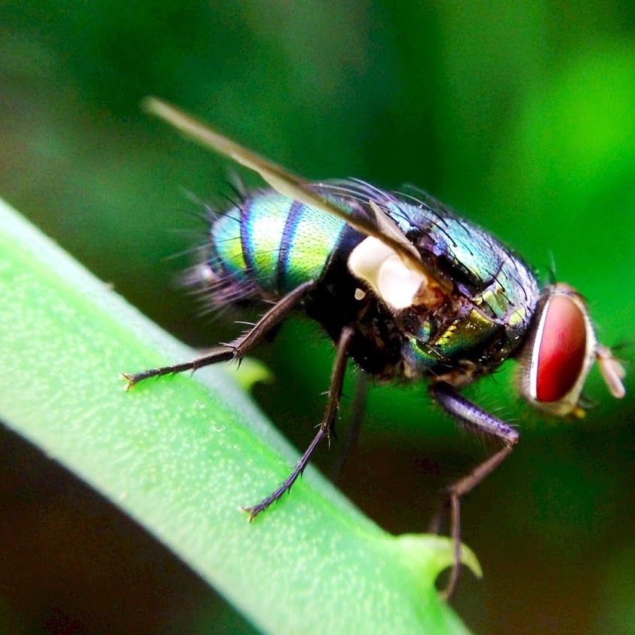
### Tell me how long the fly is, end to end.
1.1 cm.

